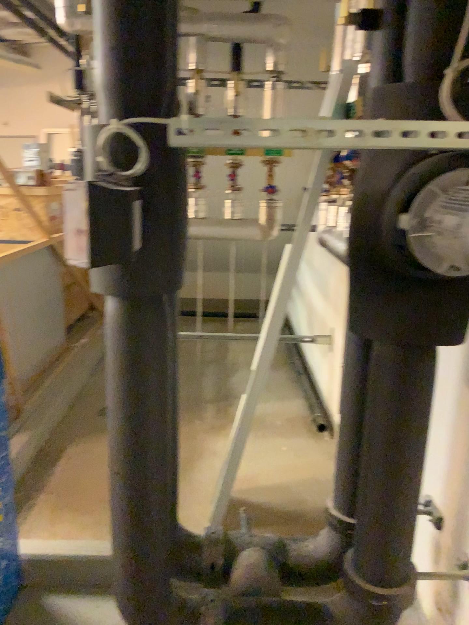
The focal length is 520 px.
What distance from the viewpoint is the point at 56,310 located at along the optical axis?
4570 millimetres

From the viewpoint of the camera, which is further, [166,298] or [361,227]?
[166,298]

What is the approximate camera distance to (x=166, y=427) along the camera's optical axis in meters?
1.29

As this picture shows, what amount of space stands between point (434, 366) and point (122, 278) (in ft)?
3.36

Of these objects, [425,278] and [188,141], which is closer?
[188,141]

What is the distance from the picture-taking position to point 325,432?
3260 mm

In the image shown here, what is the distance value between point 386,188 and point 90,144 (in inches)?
23.6

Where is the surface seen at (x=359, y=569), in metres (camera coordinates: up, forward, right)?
(-0.69, 1.35, 0.33)

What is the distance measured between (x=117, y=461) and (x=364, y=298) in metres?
0.69

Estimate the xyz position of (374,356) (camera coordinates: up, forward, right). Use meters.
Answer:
(-0.12, 1.19, 0.32)

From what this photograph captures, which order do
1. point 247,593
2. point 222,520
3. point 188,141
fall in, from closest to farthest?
point 188,141
point 247,593
point 222,520

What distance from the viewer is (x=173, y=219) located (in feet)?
3.62

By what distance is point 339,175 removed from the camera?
80.3 inches

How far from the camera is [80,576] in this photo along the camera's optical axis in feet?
6.50

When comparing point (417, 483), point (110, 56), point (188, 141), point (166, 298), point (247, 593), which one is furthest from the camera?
point (417, 483)

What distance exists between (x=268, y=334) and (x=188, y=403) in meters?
1.65

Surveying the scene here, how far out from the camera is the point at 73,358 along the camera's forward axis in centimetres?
399

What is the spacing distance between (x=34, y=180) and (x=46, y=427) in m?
2.31

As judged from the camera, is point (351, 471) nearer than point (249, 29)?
Yes

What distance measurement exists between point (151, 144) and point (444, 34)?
61 cm

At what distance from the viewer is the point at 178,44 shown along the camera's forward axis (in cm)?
254

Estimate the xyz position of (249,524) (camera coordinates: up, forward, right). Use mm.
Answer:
(-979, 2311, 70)

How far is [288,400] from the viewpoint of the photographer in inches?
143
